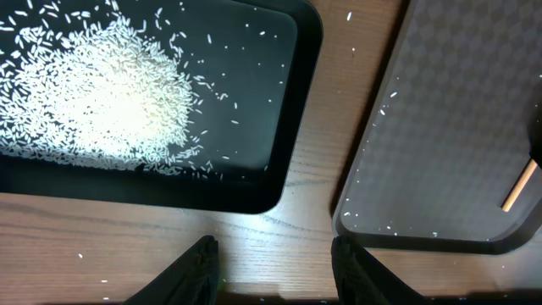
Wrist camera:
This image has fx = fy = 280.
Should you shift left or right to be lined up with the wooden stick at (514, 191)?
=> Right
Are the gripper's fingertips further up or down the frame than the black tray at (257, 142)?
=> Down
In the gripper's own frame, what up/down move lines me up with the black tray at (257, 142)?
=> Down by 4 cm
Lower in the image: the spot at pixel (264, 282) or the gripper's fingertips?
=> The spot at pixel (264, 282)
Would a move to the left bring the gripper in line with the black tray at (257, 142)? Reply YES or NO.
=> YES
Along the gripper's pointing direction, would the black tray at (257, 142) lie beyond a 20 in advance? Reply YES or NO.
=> NO
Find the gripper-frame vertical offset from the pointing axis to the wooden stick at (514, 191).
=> Down by 12 cm
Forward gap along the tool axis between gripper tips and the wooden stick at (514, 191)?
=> ~22 cm
